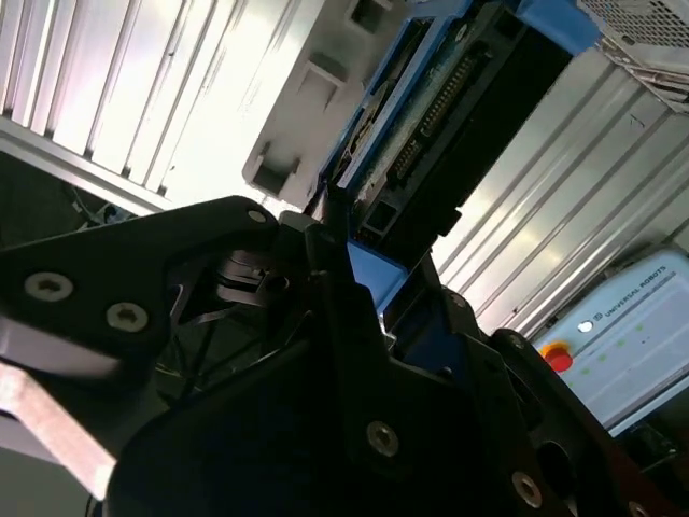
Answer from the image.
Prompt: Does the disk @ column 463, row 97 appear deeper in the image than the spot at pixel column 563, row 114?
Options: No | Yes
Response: No

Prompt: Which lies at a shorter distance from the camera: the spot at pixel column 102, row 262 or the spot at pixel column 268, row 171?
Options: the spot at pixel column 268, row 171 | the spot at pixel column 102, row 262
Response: the spot at pixel column 102, row 262

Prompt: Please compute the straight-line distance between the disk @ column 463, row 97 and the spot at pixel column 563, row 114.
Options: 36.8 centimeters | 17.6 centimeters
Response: 36.8 centimeters

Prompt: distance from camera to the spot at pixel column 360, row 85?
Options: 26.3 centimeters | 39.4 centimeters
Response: 39.4 centimeters

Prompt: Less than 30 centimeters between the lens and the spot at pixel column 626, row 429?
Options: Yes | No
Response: No

